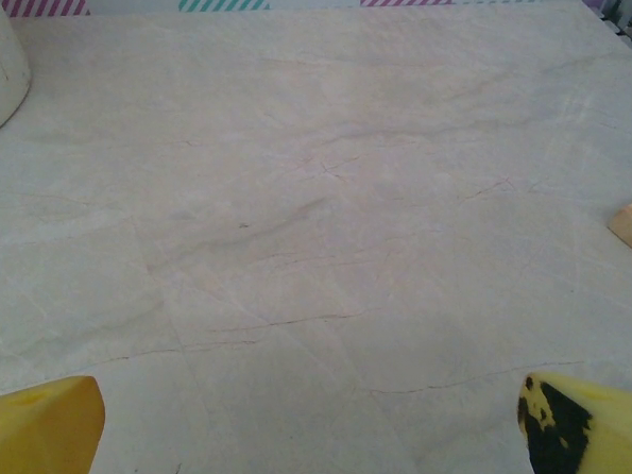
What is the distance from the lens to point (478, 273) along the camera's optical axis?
0.19 meters

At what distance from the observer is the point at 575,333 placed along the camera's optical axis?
0.563 ft

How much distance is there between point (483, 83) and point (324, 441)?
0.26 m

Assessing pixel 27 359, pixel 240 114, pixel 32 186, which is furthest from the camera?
pixel 240 114

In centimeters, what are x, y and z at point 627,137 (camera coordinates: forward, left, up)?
(25.4, -18.6, 5.9)

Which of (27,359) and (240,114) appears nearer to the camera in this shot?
(27,359)

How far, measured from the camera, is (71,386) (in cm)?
8.1

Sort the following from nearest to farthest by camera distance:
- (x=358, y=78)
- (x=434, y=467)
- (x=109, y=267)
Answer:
1. (x=434, y=467)
2. (x=109, y=267)
3. (x=358, y=78)

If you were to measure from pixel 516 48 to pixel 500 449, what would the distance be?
0.30 metres

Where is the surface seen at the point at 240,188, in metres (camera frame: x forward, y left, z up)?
(0.227, 0.041, 0.026)

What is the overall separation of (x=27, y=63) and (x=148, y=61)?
0.277 feet

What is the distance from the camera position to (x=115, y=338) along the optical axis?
0.17 m

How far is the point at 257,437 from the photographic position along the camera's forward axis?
0.479 ft

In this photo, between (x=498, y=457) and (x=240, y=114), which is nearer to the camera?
(x=498, y=457)

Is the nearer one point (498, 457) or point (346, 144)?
point (498, 457)

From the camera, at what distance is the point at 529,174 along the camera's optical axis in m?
0.23

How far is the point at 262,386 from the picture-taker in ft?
0.52

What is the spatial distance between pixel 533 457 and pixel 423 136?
0.20m

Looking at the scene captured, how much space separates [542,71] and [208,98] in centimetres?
23.9

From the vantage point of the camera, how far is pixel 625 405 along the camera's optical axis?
0.07 meters

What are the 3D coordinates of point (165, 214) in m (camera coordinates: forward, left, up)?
(0.215, 0.079, 0.012)

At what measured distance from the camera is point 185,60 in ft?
1.05

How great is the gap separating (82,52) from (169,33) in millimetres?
72
